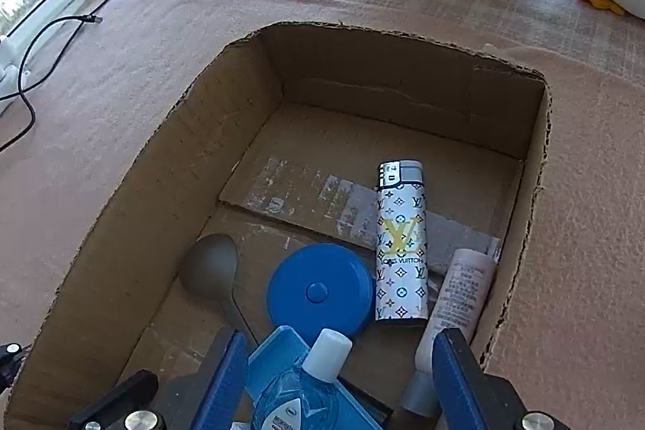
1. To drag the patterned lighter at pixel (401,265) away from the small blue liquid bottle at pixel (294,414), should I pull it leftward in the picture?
No
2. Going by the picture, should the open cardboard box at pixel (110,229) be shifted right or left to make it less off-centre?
Right
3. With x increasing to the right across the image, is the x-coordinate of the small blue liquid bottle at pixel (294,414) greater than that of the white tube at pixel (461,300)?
No
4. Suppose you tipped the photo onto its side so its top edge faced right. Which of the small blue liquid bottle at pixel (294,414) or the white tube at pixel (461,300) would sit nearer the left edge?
The small blue liquid bottle
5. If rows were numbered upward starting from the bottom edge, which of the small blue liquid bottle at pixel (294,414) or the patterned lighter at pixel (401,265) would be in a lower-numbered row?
The small blue liquid bottle
